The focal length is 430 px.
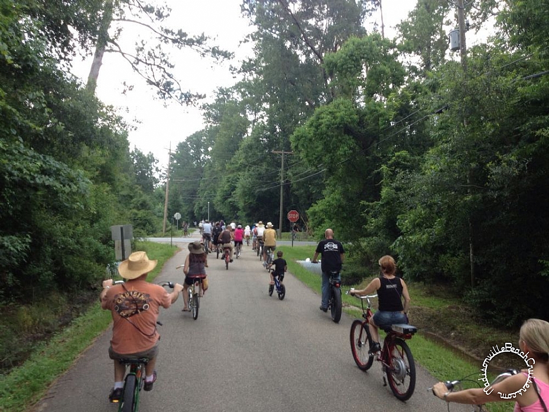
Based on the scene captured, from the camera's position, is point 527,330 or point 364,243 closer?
point 527,330

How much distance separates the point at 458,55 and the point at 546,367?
471 inches

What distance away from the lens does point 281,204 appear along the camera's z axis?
4591 centimetres

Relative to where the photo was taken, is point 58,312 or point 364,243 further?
point 364,243

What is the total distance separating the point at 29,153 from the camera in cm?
785

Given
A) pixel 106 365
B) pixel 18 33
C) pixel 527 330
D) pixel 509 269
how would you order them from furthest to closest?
pixel 509 269 → pixel 18 33 → pixel 106 365 → pixel 527 330

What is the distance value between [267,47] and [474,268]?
93.4ft

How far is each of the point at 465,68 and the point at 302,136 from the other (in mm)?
12872

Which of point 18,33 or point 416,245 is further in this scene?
point 416,245

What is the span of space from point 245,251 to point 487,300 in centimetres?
2061

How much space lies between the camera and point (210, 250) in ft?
82.3

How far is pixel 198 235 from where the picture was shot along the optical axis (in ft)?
209

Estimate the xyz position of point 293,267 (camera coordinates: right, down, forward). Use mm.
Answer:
(886, 2881, 20031)

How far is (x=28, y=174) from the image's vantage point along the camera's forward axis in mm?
7754

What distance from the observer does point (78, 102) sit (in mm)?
11336

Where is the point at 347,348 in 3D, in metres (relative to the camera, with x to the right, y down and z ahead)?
(1.22, 2.38, 7.14)

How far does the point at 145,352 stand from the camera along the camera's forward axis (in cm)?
399

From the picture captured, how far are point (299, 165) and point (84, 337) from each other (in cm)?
4300

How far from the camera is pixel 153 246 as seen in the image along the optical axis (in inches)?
1212

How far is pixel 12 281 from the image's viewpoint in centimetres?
956

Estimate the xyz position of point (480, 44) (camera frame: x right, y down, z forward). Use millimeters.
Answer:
(5429, -4259, 11281)

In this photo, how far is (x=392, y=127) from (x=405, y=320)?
51.9 feet

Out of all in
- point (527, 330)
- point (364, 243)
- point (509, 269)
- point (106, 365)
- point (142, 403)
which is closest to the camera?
point (527, 330)
